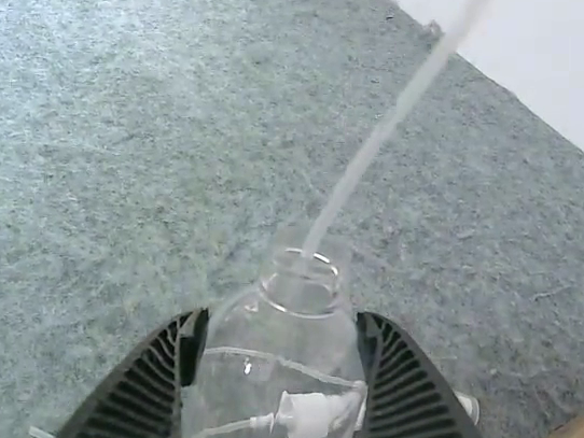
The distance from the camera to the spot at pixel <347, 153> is 33 cm.
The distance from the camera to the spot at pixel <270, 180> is 30 cm.
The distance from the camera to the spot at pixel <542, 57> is 42 cm.
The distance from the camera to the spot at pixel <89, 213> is 26 cm.
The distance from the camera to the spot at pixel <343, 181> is 31 cm.
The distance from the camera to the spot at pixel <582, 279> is 31 cm.
